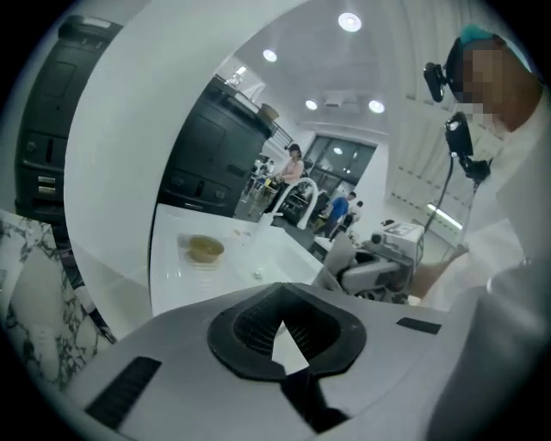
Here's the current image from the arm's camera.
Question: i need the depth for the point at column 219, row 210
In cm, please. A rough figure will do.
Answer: That's 72 centimetres.

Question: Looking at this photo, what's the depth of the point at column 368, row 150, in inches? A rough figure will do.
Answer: Estimated at 150 inches.

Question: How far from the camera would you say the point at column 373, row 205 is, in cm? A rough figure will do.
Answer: Roughly 362 centimetres.

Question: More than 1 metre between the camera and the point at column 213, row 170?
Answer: No

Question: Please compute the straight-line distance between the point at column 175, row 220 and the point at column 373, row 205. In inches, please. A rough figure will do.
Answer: About 185 inches.

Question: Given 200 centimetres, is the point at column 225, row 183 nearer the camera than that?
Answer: Yes

